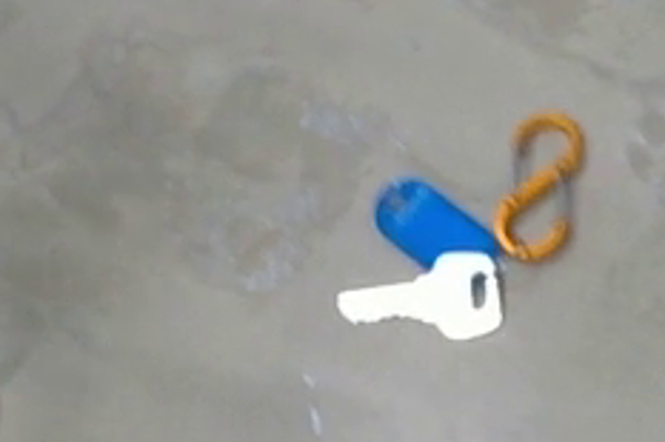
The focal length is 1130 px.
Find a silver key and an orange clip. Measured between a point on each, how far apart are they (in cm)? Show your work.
Silver key: pixel (452, 297), depth ≈ 35.4 cm
Orange clip: pixel (552, 178), depth ≈ 35.7 cm
Offset in the image plane ≈ 5.0 cm
Depth offset = 35.7 - 35.4 = 0.3 cm
Distance = √(offset in the image plane² + depth offset²) = √(5.0² + 0.3²) = 5.0 cm
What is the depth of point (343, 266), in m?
0.373
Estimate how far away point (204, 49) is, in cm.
42.5
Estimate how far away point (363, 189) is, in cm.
38.1
